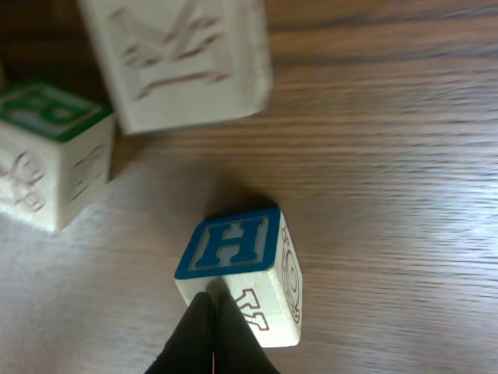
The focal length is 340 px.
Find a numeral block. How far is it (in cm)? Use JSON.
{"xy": [36, 133], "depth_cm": 8.3}
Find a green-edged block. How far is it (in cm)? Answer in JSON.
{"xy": [32, 105], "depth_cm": 9.2}
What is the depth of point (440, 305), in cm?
11.6
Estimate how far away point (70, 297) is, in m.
0.163
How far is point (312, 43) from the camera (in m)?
0.086
